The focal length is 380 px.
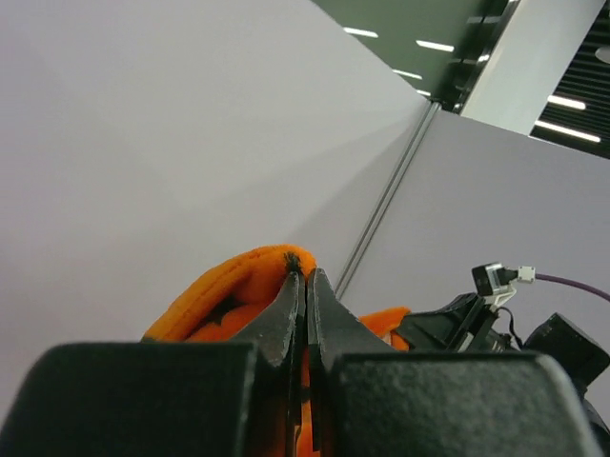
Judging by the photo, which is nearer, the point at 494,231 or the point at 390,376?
the point at 390,376

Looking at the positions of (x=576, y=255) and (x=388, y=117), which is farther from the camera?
(x=388, y=117)

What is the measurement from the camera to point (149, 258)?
2.169ft

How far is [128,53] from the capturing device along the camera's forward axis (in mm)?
489

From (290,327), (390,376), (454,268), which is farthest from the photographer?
(454,268)

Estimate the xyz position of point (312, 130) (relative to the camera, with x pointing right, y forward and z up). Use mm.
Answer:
(4, 767, 204)

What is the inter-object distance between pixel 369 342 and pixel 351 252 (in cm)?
101.3

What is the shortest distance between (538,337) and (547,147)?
1.721 feet

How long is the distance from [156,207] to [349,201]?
495 millimetres

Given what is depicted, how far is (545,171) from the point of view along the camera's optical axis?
0.79m

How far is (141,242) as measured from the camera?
636 millimetres

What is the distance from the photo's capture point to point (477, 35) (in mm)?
1281

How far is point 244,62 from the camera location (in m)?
0.60

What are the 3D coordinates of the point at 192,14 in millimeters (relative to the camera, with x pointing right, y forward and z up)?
(-165, 516, 301)

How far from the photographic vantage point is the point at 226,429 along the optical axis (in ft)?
0.11

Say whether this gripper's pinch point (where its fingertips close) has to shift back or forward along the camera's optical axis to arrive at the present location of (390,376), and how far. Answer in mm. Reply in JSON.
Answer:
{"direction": "back", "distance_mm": 116}

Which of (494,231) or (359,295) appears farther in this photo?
(359,295)

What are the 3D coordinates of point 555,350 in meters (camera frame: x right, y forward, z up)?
(0.280, 0.422, -0.138)

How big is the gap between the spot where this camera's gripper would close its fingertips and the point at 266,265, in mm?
28

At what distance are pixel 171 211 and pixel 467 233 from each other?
2.165 feet

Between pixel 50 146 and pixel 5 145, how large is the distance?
1.83 inches

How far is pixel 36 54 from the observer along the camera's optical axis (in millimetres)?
432

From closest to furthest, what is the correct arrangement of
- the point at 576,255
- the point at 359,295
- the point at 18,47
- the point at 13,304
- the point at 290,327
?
the point at 290,327, the point at 18,47, the point at 13,304, the point at 576,255, the point at 359,295

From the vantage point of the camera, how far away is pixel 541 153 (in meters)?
0.80

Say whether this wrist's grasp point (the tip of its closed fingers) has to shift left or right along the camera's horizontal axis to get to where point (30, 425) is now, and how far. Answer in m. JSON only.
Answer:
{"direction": "left", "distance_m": 0.022}

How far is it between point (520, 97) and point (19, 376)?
1.88 meters

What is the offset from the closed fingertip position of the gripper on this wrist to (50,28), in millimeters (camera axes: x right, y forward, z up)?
(-300, 279, 253)
